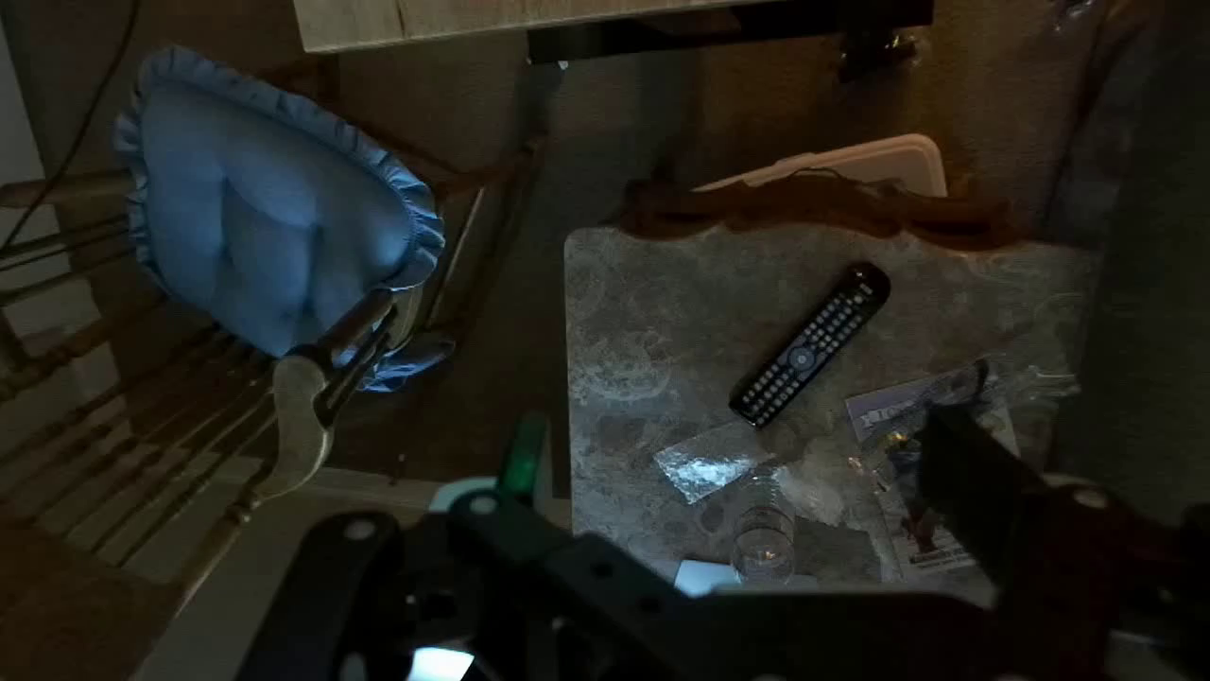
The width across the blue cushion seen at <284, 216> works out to 46.7 centimetres.
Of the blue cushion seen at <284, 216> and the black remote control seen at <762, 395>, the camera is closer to the black remote control.
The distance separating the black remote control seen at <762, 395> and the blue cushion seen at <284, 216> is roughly 71.4 centimetres.
